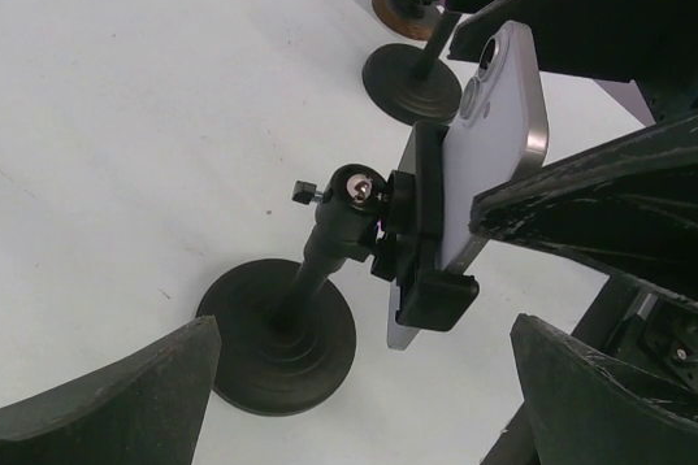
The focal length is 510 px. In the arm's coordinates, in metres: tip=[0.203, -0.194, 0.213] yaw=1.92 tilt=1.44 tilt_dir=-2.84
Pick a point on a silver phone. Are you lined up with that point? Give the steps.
Silver phone: at (499, 131)
Where the gripper would land if it went straight down: (257, 449)
Offset right in the picture ≈ 0.037 m
Offset up in the picture ≈ 0.058 m
Picture right, in the arm's axes = (cos(yaw), sin(yaw)) = (cos(1.92), sin(1.92)) = (-0.342, 0.940)
Picture up, in the arm's axes = (-sin(yaw), cos(yaw)) = (-0.940, -0.342)
Move = offset right × picture right + offset up × picture up = 0.037 × (-0.342, 0.940) + 0.058 × (-0.940, -0.342) = (-0.067, 0.015) m
Goal = tip + move = (0.203, -0.194) + (-0.067, 0.015) = (0.136, -0.179) m
Distance to move = √((-0.067)² + 0.015²) = 0.069 m
Lined up (within 0.02 m)? 0.069 ≥ 0.02, so no
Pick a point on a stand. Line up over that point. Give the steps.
Stand: at (407, 82)
Where the gripper would land if it went straight down: (257, 449)
Offset right in the picture ≈ 0.113 m
Offset up in the picture ≈ 0.366 m
Picture right, in the arm's axes = (cos(yaw), sin(yaw)) = (cos(1.92), sin(1.92)) = (-0.342, 0.940)
Picture up, in the arm's axes = (-sin(yaw), cos(yaw)) = (-0.940, -0.342)
Move = offset right × picture right + offset up × picture up = 0.113 × (-0.342, 0.940) + 0.366 × (-0.940, -0.342) = (-0.383, -0.019) m
Goal = tip + move = (0.203, -0.194) + (-0.383, -0.019) = (-0.180, -0.213) m
Distance to move = √((-0.383)² + (-0.019)²) = 0.383 m
Lined up before moving (within 0.02 m)? 0.383 ≥ 0.02, so no
